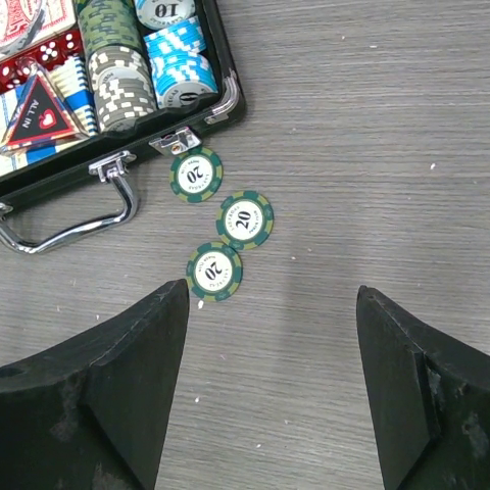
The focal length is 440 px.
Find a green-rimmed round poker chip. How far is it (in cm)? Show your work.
Position in the image: (213, 270)
Opposite edges: (214, 242), (214, 300)
Size in the image = 300 - 242 = 58 px
True size ≈ 3.9 cm
Distance = focal length × true size / size in the image = 440 × 3.9 / 58 = 29.6 cm
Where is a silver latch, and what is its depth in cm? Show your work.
Position in the image: (175, 143)
Opposite edges: (158, 150), (195, 134)
Size in the image = √((195 - 158)² + (150 - 134)²) = 40 px
True size ≈ 2.7 cm
Distance = focal length × true size / size in the image = 440 × 2.7 / 40 = 29.7 cm
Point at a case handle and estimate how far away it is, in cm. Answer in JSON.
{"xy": [108, 168], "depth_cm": 29.2}
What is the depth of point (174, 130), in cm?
28.0
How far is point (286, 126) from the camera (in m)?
0.30
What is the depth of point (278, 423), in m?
0.28
